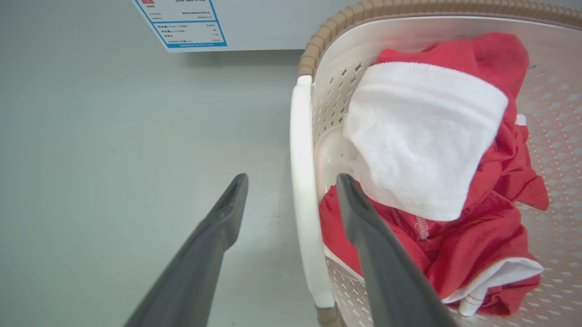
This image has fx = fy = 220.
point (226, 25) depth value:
237 mm
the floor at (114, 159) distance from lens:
286 mm
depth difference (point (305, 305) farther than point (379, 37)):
106 mm
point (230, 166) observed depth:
292 mm
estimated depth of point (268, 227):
277 mm
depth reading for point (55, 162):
283 mm
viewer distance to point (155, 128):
297 mm
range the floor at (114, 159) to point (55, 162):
85 mm
